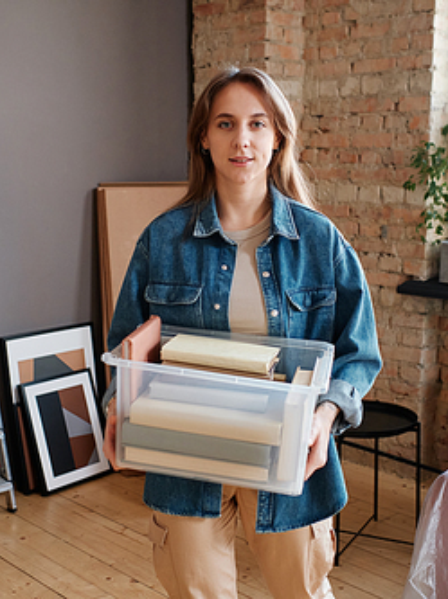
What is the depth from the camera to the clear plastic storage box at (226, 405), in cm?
123.0
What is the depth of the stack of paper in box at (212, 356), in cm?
127.9
